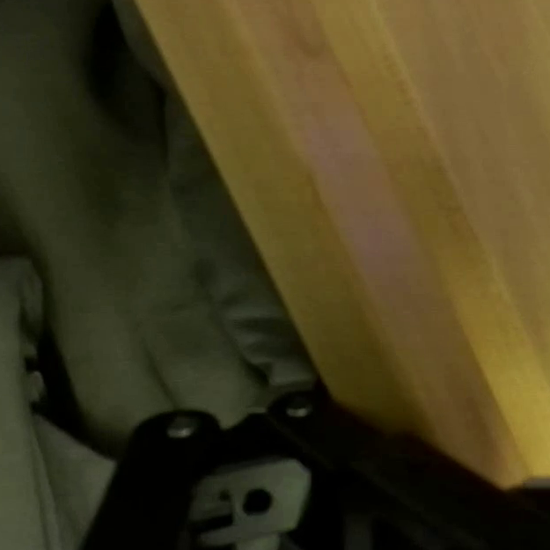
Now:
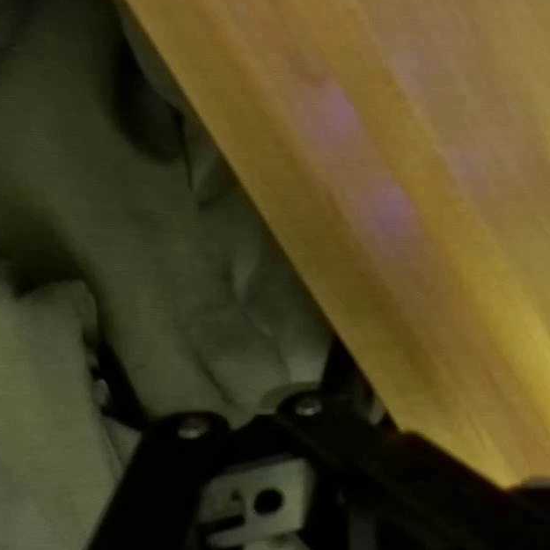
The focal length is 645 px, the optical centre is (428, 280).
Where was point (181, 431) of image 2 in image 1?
on the gripper
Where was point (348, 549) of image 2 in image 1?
on the gripper
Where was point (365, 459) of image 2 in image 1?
on the gripper
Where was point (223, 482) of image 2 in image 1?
on the gripper
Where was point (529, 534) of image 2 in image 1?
on the gripper
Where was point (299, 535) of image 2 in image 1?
on the gripper
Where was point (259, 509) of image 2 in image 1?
on the gripper
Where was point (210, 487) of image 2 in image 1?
on the gripper
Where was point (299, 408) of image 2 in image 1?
on the gripper
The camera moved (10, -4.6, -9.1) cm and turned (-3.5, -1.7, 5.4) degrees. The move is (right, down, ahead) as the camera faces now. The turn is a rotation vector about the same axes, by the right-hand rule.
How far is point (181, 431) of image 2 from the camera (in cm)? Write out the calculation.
In image 1: it moves with the camera, so can't triangulate
Estimated depth ≈ 10.3 cm
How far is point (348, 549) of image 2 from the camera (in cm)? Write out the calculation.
In image 1: it moves with the camera, so can't triangulate
Estimated depth ≈ 10.2 cm
